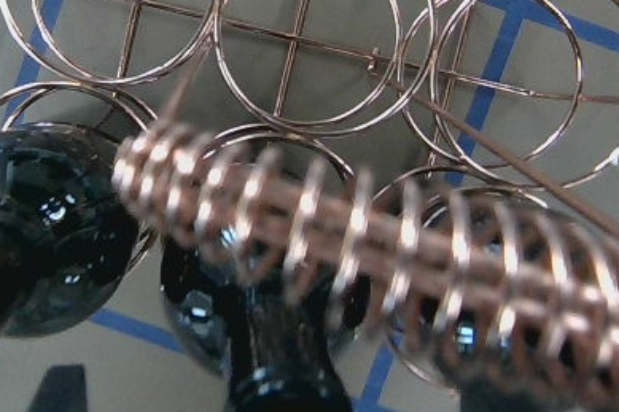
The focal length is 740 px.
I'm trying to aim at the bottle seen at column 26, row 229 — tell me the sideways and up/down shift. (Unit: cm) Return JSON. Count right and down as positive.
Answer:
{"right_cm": -6.6, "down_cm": -2.2}
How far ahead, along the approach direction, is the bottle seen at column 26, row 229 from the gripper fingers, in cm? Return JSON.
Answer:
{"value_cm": 5.3}
